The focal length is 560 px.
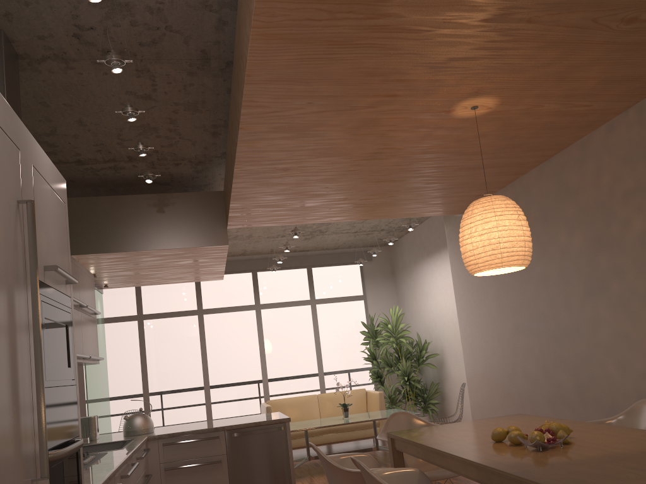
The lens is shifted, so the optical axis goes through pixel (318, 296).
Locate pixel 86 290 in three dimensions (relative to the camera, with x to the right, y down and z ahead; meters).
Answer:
(-1.80, -0.04, 4.31)

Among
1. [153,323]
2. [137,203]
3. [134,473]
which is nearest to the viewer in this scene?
[134,473]

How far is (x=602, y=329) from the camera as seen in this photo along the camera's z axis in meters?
4.15

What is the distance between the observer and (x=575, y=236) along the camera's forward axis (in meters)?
4.37

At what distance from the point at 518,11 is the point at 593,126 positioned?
6.09 feet

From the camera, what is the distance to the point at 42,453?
1.70m

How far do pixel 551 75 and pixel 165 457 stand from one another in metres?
3.92

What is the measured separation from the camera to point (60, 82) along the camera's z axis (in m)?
3.74

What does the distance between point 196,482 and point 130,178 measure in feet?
10.1

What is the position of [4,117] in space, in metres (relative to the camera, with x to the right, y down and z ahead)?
(-0.98, -0.56, 1.73)

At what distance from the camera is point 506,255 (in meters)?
3.13

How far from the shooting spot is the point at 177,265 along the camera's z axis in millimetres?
6397

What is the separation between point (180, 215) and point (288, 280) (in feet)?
15.5

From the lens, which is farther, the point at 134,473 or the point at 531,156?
the point at 531,156

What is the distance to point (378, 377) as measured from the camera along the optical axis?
9700 millimetres

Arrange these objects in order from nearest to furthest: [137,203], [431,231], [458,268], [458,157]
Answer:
[458,157]
[137,203]
[458,268]
[431,231]

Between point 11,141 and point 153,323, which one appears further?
point 153,323

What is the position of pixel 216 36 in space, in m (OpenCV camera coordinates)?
(-0.63, -1.60, 3.42)

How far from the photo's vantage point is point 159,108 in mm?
4250

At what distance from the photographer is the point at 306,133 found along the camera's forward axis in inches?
139

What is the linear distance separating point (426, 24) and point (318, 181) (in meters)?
2.08

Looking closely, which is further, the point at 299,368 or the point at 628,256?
the point at 299,368

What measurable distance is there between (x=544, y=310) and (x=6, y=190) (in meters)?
4.31
